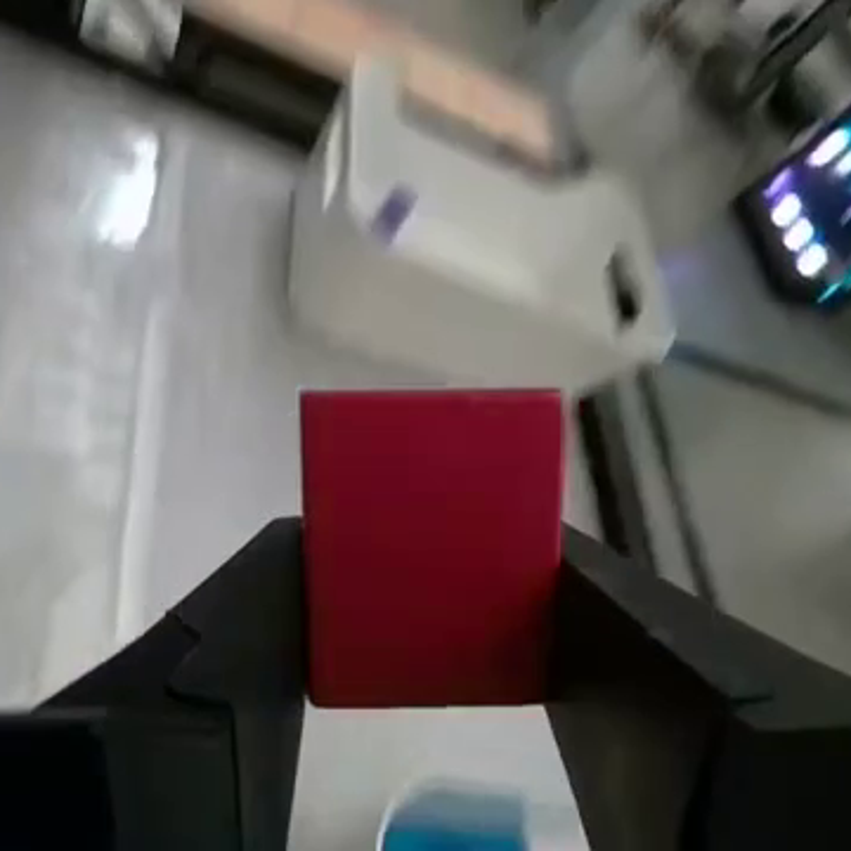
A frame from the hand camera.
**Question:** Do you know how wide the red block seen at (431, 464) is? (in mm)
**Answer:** About 30 millimetres.

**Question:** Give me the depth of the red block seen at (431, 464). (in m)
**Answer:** About 0.089 metres.

